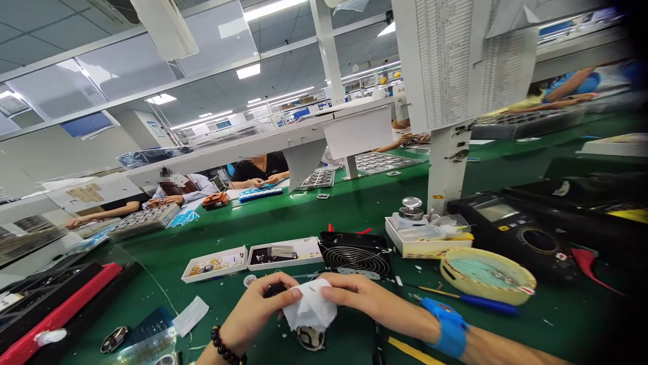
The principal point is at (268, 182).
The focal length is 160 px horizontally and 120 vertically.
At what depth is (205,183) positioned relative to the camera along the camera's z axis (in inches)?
52.61

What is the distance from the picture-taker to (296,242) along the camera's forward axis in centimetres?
45.3

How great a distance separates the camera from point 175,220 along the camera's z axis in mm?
933

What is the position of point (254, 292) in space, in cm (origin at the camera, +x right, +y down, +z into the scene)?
(-2.2, 23.1, 24.9)

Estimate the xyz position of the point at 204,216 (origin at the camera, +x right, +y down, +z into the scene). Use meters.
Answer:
(-0.454, 0.322, 1.116)

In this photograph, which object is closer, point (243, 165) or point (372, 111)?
point (372, 111)

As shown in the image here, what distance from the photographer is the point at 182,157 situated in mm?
340

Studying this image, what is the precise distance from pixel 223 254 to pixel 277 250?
166 millimetres

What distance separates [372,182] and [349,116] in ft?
2.078

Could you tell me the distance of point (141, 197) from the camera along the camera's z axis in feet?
4.802

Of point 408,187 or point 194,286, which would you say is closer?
point 194,286

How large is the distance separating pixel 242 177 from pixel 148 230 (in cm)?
70.4

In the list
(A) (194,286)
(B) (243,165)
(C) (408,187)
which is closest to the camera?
(A) (194,286)

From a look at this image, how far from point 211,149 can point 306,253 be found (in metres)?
0.425

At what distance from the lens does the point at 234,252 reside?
470 millimetres

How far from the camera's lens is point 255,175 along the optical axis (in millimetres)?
1203

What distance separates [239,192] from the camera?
42.50 inches

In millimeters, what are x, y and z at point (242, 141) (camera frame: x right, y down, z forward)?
(-55, -112, 332)

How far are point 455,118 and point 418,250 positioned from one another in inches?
13.36

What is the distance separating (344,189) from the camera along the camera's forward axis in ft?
2.728

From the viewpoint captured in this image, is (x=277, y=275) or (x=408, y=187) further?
(x=408, y=187)

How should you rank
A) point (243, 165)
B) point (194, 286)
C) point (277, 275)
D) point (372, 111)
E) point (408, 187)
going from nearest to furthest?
1. point (277, 275)
2. point (372, 111)
3. point (194, 286)
4. point (408, 187)
5. point (243, 165)

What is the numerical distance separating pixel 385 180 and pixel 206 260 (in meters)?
0.886
